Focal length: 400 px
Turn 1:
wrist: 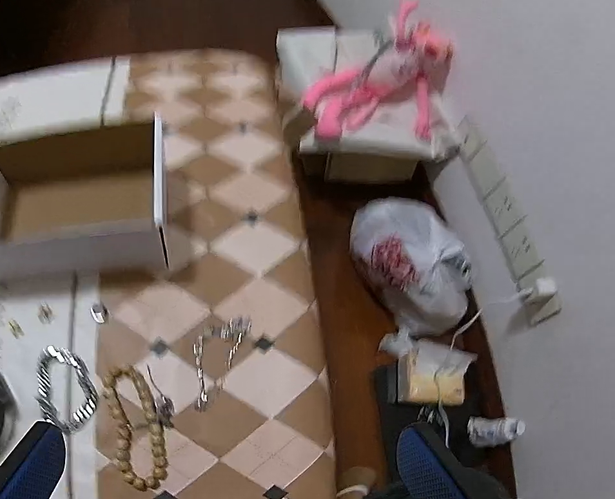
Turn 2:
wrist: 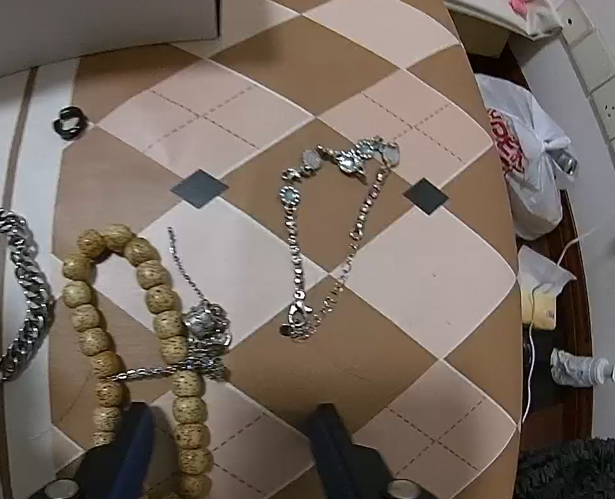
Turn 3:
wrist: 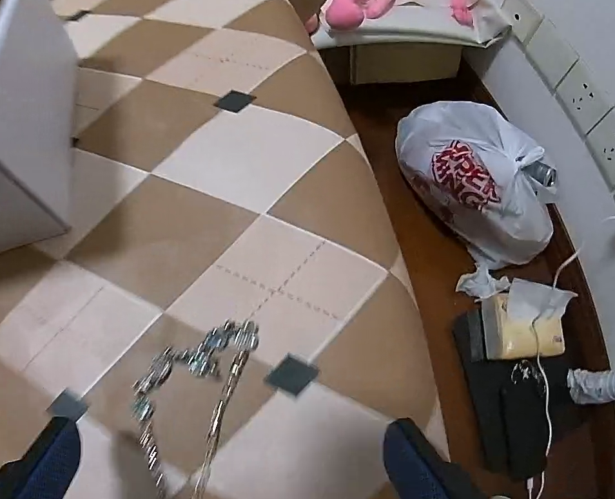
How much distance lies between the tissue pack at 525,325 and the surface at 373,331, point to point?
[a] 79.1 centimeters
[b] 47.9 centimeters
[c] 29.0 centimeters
[b] 47.9 centimeters
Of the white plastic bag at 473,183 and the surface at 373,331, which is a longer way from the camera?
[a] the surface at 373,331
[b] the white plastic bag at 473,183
[b] the white plastic bag at 473,183
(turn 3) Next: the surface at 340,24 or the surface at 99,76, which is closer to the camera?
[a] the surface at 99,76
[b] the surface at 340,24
[a] the surface at 99,76
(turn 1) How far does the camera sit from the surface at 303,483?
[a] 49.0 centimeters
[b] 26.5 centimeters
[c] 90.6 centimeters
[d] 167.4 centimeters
[b] 26.5 centimeters
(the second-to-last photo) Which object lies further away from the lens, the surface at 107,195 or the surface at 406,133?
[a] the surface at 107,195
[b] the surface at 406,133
[b] the surface at 406,133
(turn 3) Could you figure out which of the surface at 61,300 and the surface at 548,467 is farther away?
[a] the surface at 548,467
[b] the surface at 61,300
[a] the surface at 548,467
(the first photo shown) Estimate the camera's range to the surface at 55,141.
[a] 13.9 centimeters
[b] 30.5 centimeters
[b] 30.5 centimeters
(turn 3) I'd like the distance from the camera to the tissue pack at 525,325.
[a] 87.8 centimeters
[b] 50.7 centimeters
[b] 50.7 centimeters
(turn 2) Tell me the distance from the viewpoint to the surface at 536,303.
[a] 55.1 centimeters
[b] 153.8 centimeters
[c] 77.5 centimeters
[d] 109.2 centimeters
[a] 55.1 centimeters
